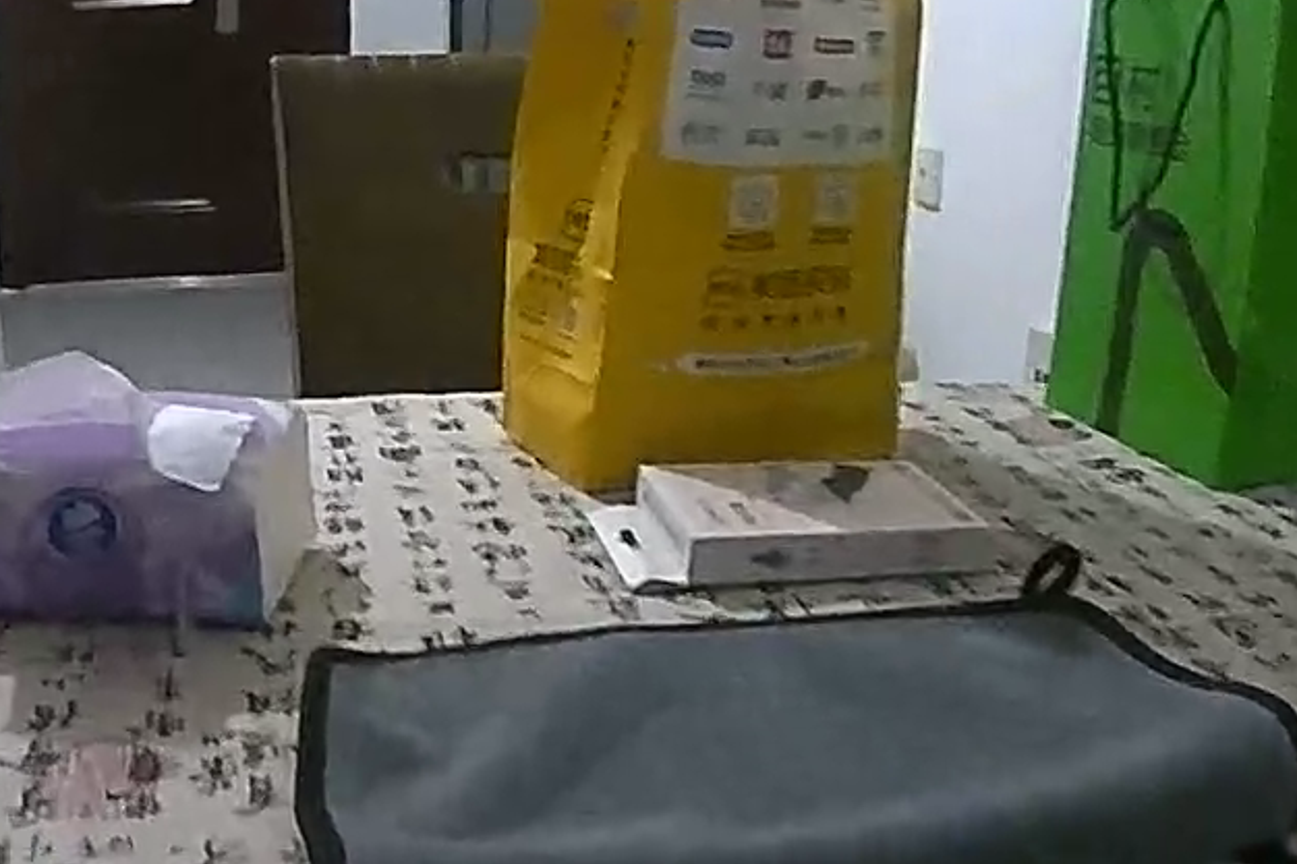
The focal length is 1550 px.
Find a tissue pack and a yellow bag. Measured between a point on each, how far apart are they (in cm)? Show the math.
Tissue pack: pixel (96, 492), depth: about 55.8 cm
Yellow bag: pixel (705, 239), depth: about 68.7 cm
Difference across the image: about 26.4 cm
Depth difference = 68.7 - 55.8 = 12.9 cm
Total distance = sqrt(difference across the image^2 + depth difference^2) = sqrt(26.4^2 + 12.9^2) = 29.4 cm
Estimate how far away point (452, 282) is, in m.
1.403
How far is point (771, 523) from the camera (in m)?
0.631
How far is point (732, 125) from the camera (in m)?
0.667
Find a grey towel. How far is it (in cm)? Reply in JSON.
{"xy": [624, 790], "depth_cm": 44.7}
